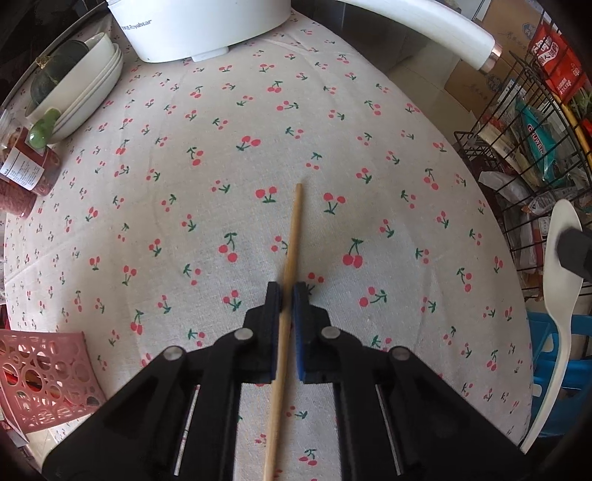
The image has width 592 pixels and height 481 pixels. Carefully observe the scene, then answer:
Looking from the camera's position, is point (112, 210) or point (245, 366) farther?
point (112, 210)

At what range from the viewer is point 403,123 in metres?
0.157

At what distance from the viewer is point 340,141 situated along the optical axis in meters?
0.152

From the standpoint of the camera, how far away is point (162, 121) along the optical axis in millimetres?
165

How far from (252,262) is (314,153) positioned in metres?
0.084

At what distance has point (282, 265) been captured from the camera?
0.428ft

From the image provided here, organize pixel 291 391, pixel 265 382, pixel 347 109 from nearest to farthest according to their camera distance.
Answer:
pixel 265 382 < pixel 291 391 < pixel 347 109

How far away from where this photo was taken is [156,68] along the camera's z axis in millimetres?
190

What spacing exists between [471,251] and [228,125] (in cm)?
20.6

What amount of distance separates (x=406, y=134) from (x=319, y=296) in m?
0.142

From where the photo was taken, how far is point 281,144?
153 millimetres

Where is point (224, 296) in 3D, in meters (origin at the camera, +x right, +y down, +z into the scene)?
(-0.036, 0.037, 0.127)

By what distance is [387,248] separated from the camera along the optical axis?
0.428ft

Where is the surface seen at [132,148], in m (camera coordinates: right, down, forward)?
(-0.136, -0.074, 0.158)

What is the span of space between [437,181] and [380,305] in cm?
10.2

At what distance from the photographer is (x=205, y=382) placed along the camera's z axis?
54 millimetres

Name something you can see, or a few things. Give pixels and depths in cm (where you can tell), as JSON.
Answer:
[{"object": "spoon", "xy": [562, 292]}, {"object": "wooden chopstick", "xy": [292, 237], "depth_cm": 13.5}, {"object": "pink perforated basket", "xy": [44, 377]}, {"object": "cherry-print tablecloth", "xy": [207, 178], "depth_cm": 14.8}]

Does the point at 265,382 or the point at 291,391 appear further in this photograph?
the point at 291,391
